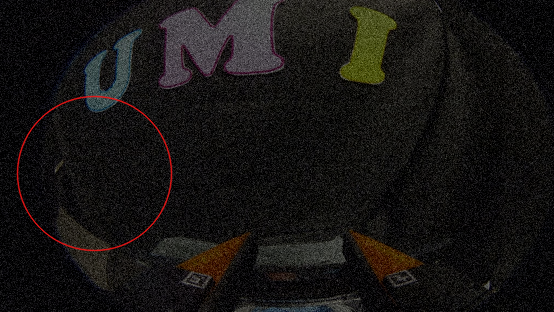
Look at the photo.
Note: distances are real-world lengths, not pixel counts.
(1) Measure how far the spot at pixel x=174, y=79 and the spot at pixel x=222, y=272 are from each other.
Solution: 53.8 cm
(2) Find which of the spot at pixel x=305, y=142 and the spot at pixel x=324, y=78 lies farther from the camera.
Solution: The spot at pixel x=305, y=142
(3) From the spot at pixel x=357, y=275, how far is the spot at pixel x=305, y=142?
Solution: 47.3 cm
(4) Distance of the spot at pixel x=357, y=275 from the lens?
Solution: 8.3 cm
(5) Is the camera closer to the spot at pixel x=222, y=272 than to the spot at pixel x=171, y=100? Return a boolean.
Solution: True
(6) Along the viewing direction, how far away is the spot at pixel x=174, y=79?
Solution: 39.7 cm
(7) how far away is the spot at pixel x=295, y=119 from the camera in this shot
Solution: 49.3 cm
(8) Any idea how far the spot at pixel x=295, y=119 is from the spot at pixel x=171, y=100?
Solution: 39.3 cm
